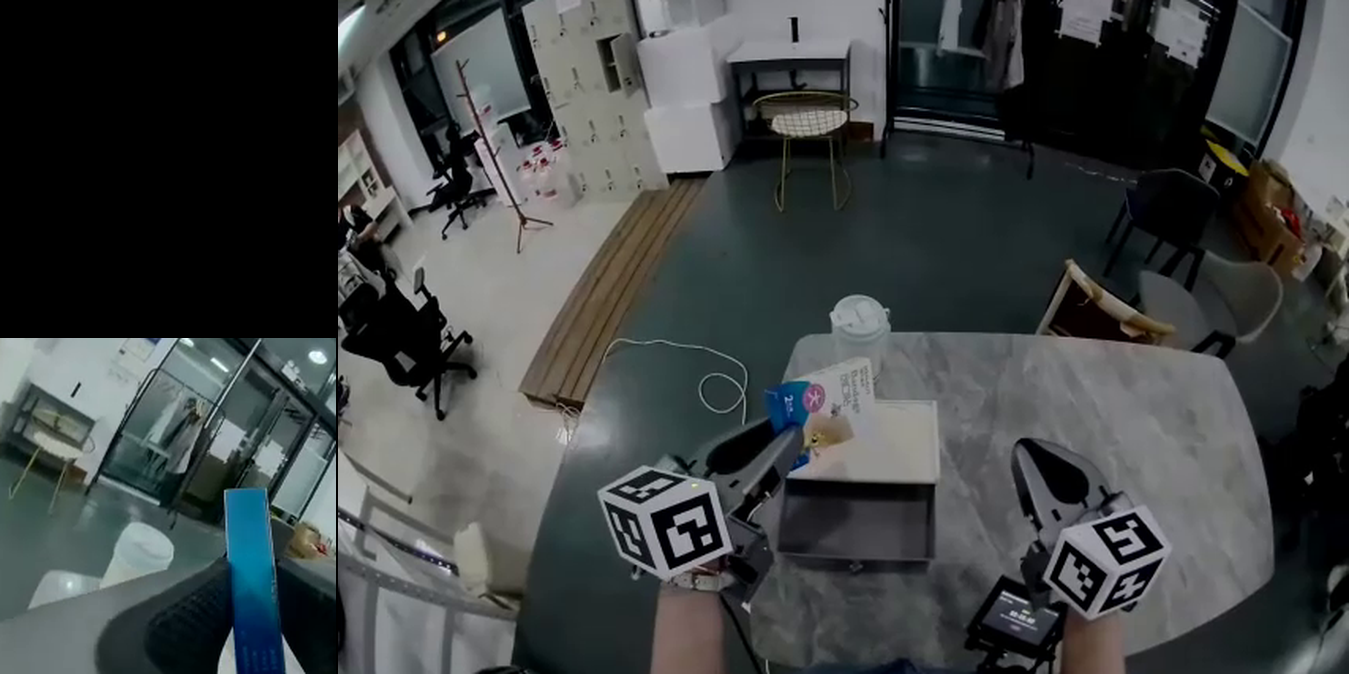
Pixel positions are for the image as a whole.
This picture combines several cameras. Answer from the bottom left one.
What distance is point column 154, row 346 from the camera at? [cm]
218.2
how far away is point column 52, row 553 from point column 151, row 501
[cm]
180.8
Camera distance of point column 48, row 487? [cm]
220.5
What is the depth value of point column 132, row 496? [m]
3.132
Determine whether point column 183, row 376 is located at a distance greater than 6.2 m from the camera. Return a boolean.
false
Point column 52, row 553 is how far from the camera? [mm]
1557
